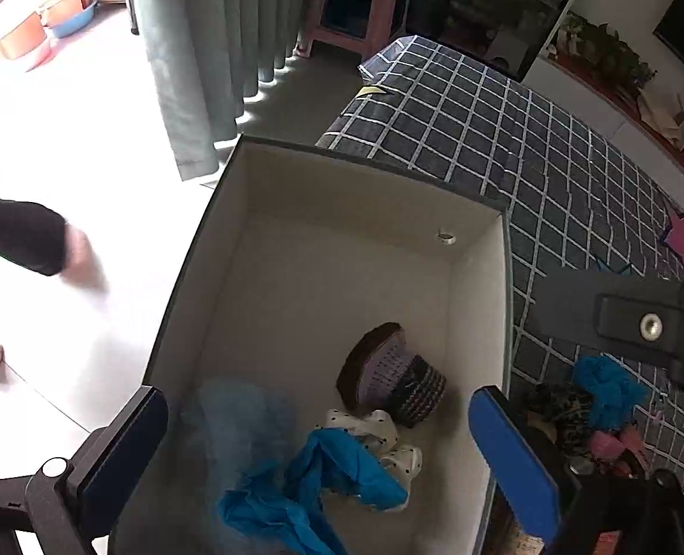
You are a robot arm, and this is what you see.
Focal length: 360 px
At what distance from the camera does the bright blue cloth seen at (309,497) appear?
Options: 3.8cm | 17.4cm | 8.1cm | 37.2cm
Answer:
17.4cm
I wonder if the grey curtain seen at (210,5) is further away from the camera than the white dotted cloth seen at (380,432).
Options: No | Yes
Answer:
Yes
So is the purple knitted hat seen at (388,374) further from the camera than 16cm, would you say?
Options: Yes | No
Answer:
Yes
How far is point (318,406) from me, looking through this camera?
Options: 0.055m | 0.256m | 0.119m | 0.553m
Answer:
0.256m
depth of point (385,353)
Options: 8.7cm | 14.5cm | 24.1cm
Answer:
24.1cm
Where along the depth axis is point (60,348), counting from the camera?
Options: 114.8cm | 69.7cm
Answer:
69.7cm
